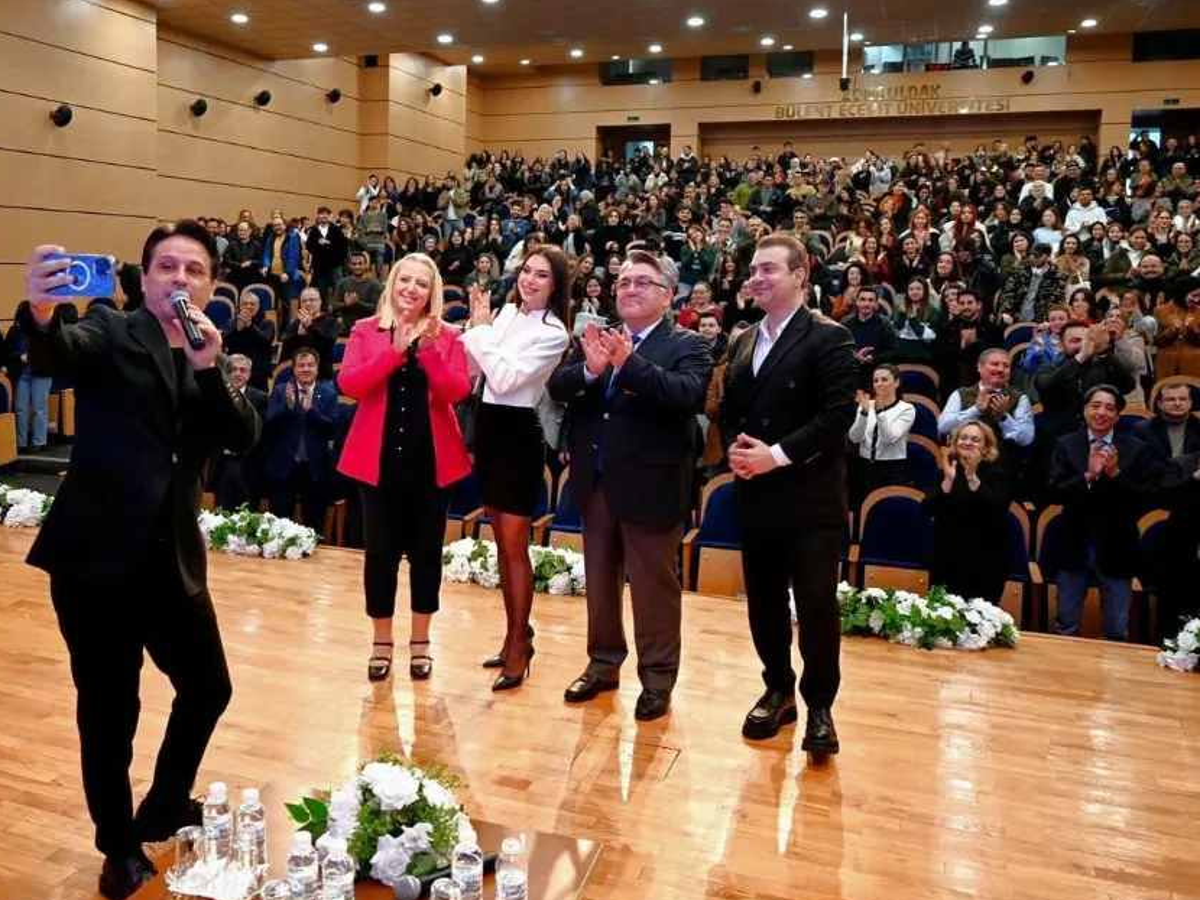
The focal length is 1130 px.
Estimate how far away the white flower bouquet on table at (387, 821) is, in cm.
198.6
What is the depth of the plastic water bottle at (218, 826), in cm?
193.5
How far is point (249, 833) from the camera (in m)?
1.929
